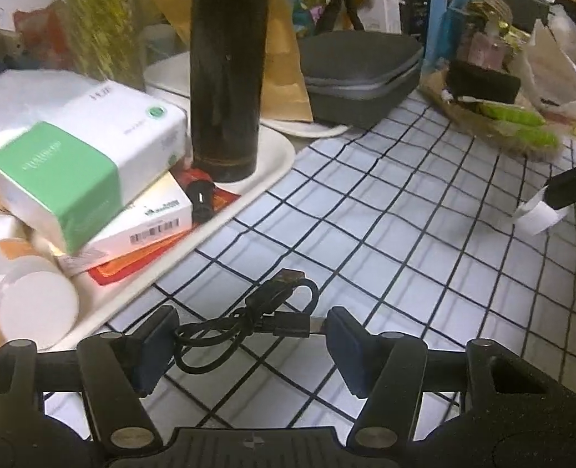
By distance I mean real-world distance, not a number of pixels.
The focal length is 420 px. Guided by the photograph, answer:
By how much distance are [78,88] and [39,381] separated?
1.016 feet

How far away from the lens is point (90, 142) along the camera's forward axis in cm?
25.1

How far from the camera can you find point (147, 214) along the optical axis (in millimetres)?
287

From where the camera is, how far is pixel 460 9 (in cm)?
57.9

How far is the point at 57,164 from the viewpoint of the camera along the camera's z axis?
233mm

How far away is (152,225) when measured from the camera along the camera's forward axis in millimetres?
290

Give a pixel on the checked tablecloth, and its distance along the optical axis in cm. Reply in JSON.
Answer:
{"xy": [394, 252], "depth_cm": 33.3}

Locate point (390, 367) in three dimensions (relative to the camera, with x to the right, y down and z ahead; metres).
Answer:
(0.023, 0.030, 0.087)

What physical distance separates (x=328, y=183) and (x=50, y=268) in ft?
0.864

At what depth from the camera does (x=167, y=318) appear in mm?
132

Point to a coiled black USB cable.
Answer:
(256, 322)

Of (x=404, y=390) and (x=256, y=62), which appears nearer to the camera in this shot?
(x=404, y=390)

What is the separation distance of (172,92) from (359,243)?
0.316m

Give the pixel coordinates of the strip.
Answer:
[537,217]

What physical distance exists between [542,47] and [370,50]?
0.340 m

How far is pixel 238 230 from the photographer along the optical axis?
332 millimetres

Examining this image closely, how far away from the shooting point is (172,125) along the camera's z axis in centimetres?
28.5

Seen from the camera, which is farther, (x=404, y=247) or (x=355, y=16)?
(x=355, y=16)

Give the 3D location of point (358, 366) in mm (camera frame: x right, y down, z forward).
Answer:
(20, 37, 110)

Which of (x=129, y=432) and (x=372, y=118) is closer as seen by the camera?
(x=129, y=432)
